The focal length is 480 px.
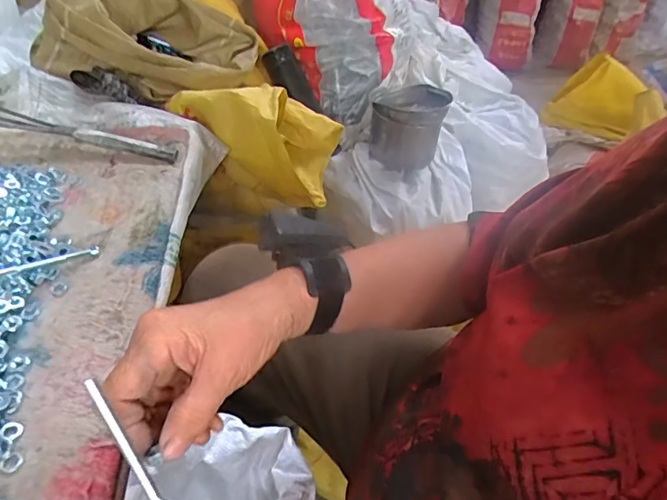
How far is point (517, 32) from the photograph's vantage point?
92.85 inches

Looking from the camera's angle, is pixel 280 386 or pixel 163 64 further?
pixel 163 64

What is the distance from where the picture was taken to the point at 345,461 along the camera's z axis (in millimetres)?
487

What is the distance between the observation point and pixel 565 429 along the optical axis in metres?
0.209

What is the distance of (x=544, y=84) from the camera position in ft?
8.471

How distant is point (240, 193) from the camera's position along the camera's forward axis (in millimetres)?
798

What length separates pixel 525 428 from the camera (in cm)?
22.1

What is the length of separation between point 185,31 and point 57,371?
25.80 inches

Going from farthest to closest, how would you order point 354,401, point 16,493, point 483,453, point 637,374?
point 354,401 > point 16,493 > point 483,453 > point 637,374

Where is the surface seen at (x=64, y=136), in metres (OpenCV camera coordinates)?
(-0.320, -0.136, 0.601)

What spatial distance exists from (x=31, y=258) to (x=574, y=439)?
1.521ft

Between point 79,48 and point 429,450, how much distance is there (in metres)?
0.708

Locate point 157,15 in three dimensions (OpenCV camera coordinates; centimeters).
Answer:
(-28.6, -38.6, 81.5)

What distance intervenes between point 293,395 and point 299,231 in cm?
19.4

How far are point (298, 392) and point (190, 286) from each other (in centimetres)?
16.0

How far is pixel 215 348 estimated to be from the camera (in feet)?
0.975

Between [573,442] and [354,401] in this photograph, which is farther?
[354,401]

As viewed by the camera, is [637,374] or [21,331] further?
[21,331]

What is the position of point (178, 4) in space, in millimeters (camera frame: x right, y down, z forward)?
(-247, -396, 794)

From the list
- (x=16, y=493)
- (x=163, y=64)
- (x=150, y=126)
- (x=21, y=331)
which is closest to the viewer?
(x=16, y=493)

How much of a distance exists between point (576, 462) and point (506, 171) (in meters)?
1.007

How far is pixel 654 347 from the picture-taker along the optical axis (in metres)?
0.187

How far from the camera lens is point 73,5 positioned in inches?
27.19
